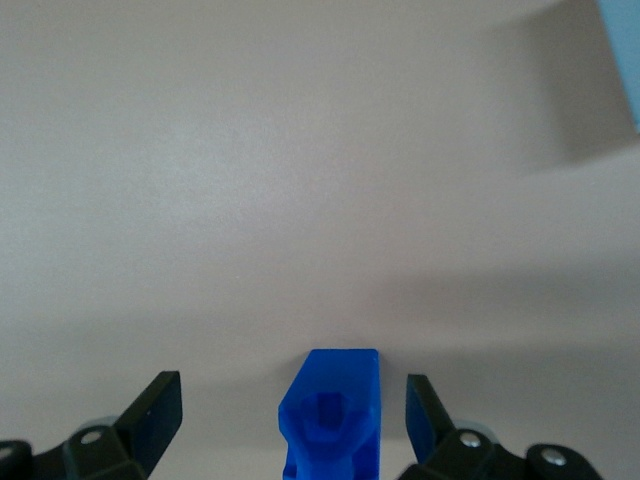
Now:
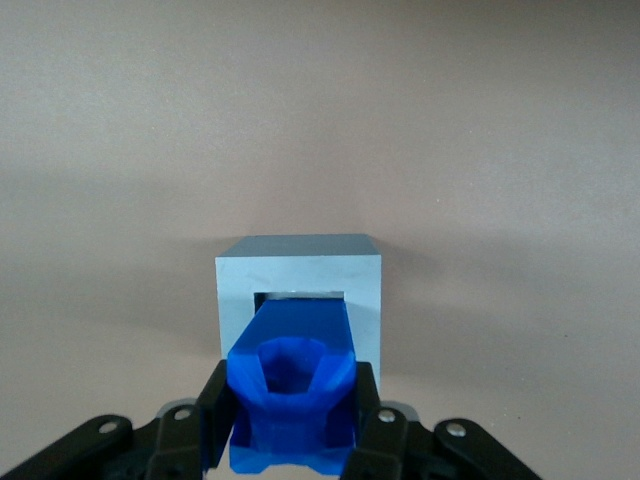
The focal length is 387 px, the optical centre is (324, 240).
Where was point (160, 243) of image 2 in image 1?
[482, 34]
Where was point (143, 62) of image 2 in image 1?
out of view
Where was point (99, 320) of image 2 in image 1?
[427, 156]
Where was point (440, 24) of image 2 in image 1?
out of view
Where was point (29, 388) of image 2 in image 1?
[359, 269]
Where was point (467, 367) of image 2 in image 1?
out of view
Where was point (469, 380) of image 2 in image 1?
out of view
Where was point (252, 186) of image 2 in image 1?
out of view
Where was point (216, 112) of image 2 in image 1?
out of view
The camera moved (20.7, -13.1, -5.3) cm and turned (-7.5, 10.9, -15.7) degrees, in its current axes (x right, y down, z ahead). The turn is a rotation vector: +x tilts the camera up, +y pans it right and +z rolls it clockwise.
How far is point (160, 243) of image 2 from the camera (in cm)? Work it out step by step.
Same point in image 1: (482, 34)
Lens distortion: small
Corrected for the turn = (482, 34) rotated by (7.5, -10.9, 15.7) degrees = (466, 25)
Disparity in x = 466 - 160 = 306 px
Pixels from centre = 466 - 324 = 142 px
Depth = (focal length * move right - pixels from centre * move ahead) / disparity = (387 * 20.7 - 142 * (-5.3)) / 306 = (8010.9 - (-752.6)) / 306 = 8763.5 / 306 = 28.6 cm
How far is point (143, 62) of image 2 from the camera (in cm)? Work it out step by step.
Same point in image 1: out of view, so can't triangulate
Estimated depth ≈ 26.3 cm
